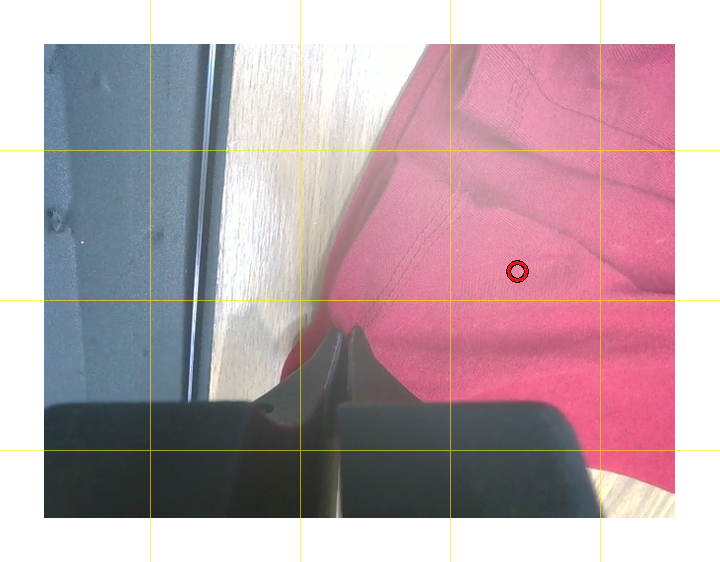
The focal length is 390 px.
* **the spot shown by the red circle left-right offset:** right: 7.0 cm
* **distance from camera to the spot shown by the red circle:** 15.8 cm
